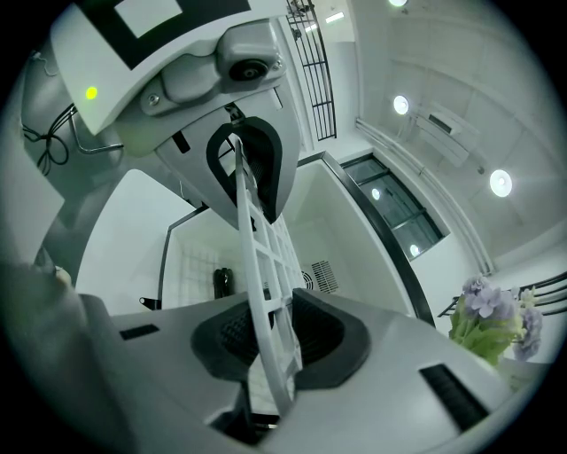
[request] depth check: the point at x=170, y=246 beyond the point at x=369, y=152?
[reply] no
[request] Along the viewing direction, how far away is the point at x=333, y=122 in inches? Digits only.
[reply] 150.4
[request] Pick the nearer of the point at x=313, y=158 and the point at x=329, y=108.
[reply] point at x=313, y=158
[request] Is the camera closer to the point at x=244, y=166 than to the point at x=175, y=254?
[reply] yes
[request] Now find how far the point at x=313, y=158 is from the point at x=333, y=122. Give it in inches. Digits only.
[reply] 204.3
